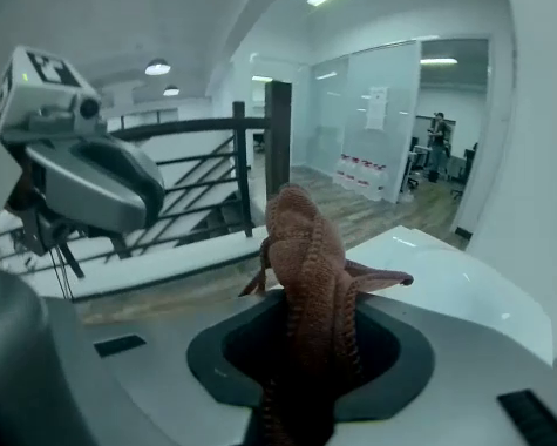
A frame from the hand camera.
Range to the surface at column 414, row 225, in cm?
174.1 centimeters
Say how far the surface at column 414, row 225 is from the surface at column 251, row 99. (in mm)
3470 millimeters
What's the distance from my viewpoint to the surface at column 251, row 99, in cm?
293.8 centimeters
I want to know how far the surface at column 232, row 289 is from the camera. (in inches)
47.7 inches
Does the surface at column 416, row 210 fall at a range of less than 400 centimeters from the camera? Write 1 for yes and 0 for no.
1
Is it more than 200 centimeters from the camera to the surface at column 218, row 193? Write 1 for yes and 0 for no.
1
